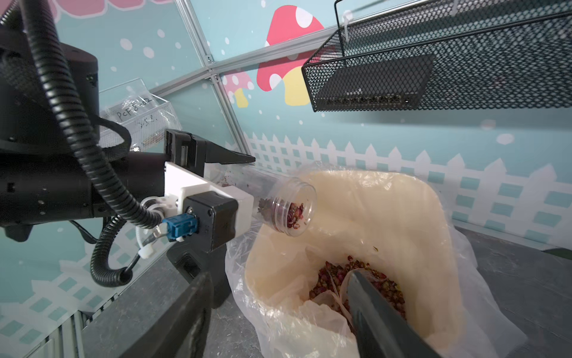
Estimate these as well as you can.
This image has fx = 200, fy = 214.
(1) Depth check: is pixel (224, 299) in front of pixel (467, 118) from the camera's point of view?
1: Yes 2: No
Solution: 2
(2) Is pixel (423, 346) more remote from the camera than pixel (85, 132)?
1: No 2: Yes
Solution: 1
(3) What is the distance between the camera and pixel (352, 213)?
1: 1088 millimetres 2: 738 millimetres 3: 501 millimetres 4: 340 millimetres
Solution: 4
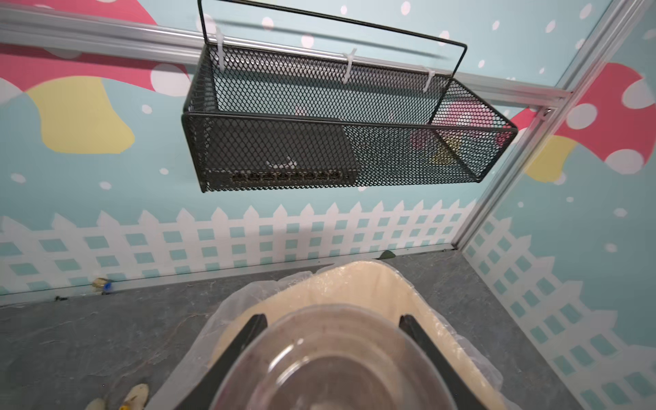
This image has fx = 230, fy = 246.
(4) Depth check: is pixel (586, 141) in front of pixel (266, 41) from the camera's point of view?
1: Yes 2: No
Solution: 2
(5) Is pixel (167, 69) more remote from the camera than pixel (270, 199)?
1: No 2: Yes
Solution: 1
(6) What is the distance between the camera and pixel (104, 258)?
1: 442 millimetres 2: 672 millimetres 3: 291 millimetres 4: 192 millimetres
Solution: 1
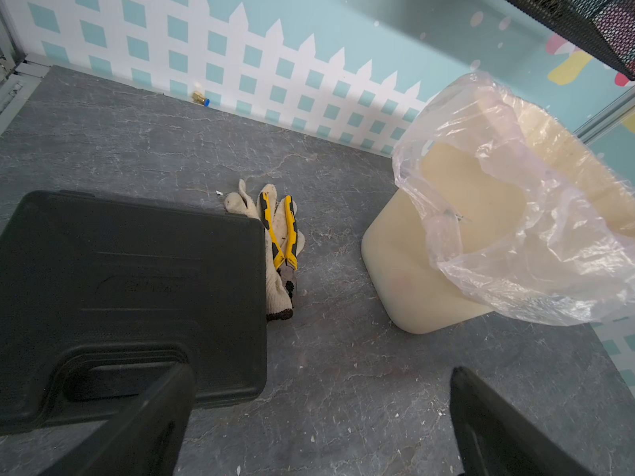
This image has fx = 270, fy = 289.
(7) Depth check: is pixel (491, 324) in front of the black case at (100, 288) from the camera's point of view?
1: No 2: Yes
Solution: 1
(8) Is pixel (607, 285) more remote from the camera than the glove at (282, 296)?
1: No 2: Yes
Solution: 1
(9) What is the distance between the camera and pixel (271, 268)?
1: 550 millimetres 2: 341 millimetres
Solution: 2
